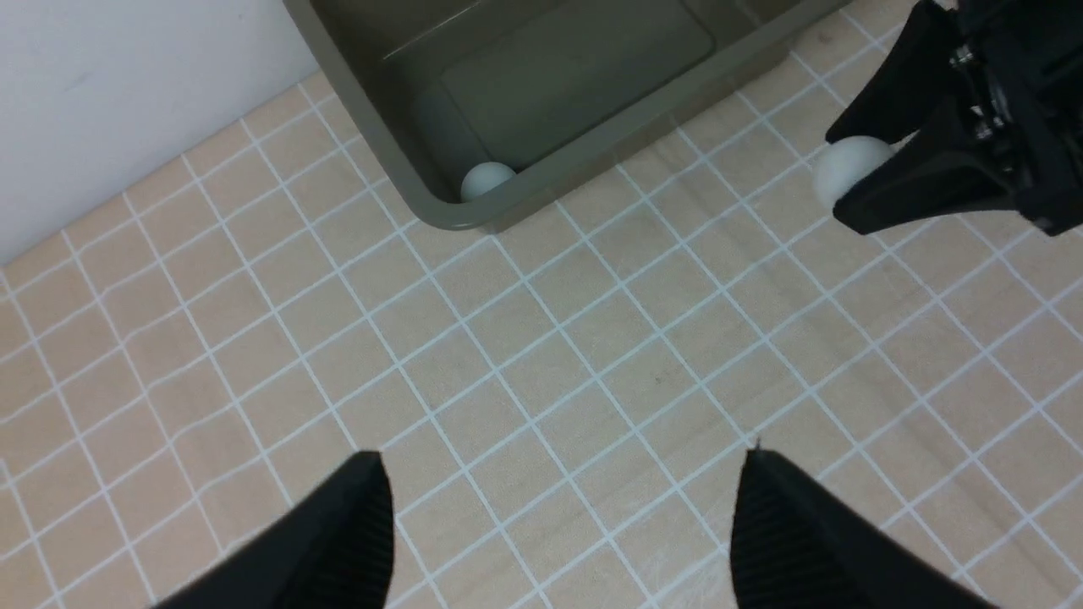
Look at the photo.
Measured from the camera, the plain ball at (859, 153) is 353 mm away.
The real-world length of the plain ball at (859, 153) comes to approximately 36 mm.
